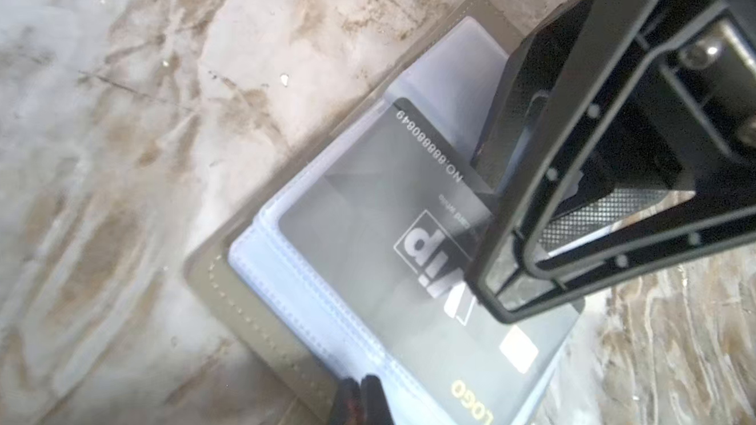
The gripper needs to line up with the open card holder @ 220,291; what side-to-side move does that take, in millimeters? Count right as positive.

-36

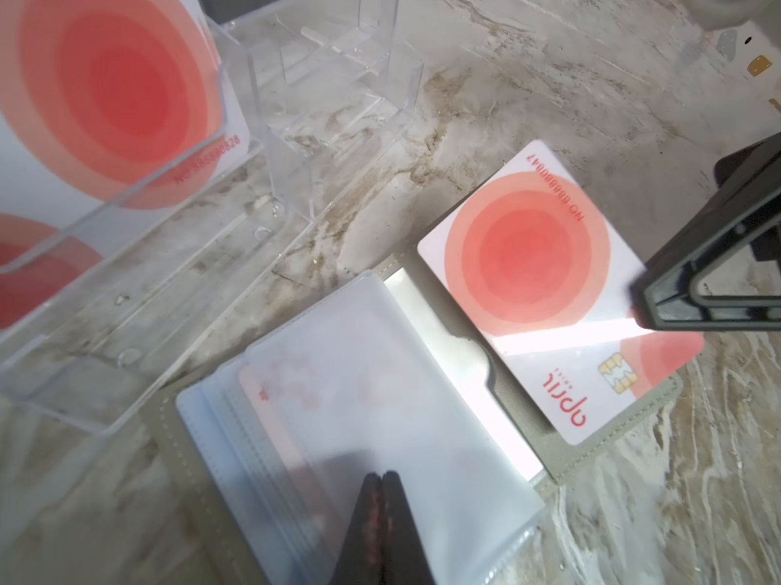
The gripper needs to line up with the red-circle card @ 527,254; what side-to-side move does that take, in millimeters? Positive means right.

+50

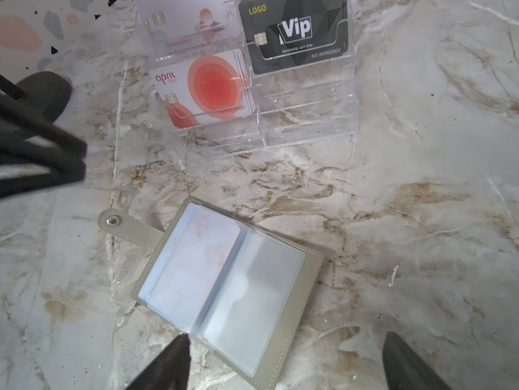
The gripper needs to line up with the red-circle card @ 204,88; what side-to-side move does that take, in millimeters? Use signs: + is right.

-84

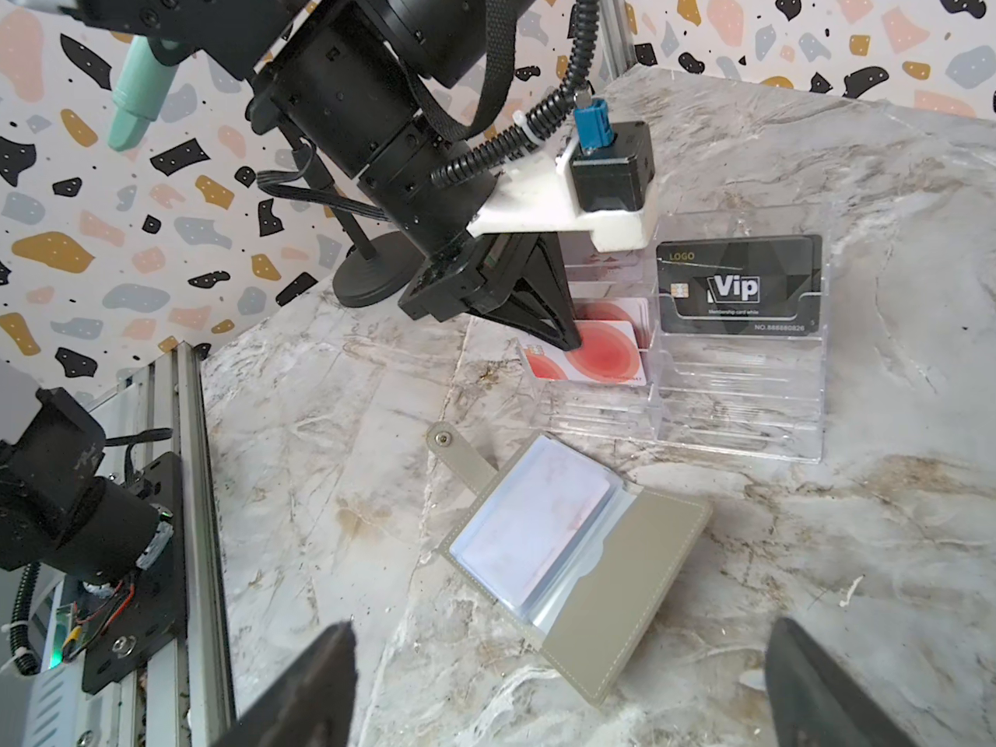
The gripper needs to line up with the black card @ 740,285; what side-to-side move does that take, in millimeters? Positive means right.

+105

